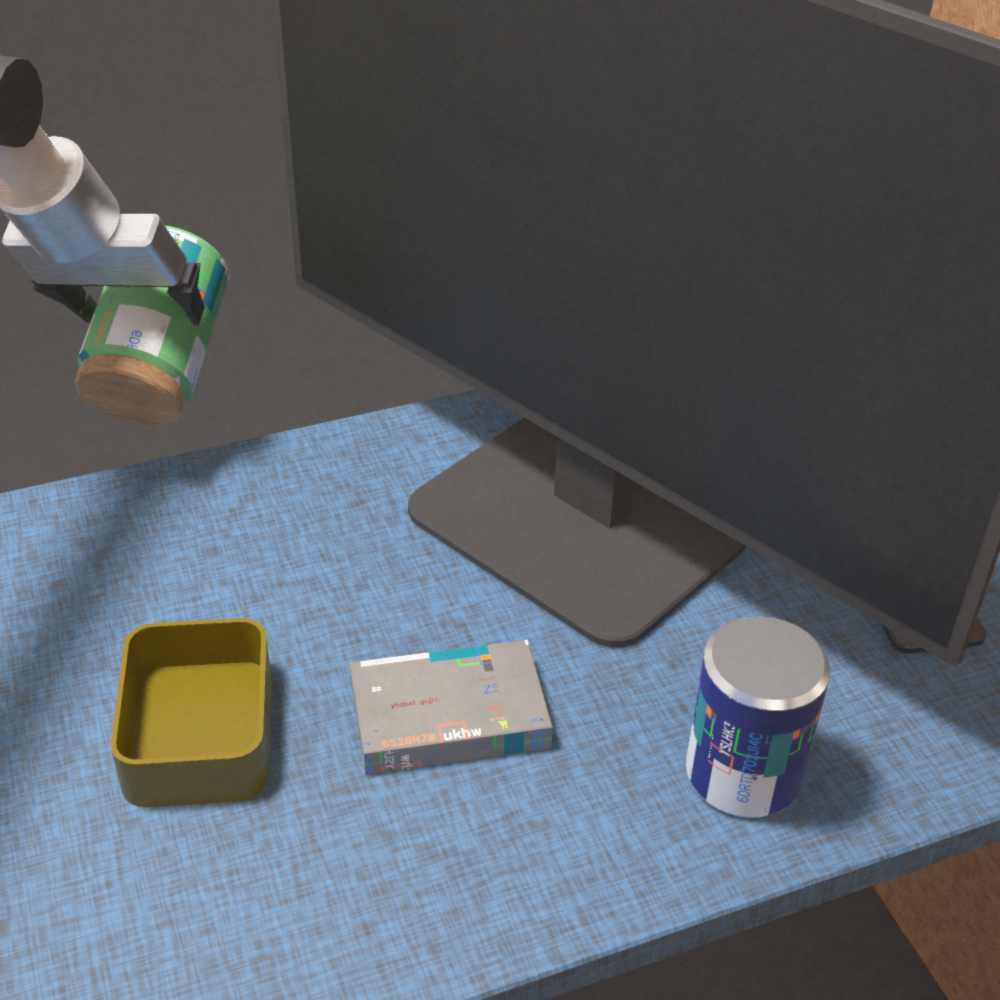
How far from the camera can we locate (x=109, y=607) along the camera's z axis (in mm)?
1024

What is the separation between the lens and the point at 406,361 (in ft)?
7.59

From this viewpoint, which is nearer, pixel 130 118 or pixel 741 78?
pixel 741 78

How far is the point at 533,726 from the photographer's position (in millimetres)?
922

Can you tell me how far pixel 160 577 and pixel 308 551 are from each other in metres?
0.11

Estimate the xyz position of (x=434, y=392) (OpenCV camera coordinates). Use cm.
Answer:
(-10.2, -16.7, 225.5)

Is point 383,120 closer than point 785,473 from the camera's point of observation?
No

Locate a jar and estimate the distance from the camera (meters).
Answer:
(150, 343), 1.046 meters

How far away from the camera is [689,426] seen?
951 millimetres

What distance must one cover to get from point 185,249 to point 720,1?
47.6 centimetres

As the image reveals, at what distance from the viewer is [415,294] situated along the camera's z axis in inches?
42.83

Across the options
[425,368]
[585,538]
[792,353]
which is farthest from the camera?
[425,368]

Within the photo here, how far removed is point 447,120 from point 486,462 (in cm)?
28.1

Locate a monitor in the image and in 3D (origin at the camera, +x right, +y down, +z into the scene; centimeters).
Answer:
(676, 285), at (10.9, -13.3, 89.7)

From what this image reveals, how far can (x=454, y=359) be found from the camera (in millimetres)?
1094

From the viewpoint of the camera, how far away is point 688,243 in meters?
0.87

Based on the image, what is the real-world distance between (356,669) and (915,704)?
374 millimetres

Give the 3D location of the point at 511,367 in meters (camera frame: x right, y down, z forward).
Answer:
(0.008, -0.096, 1.051)

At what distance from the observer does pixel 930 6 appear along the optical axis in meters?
3.41
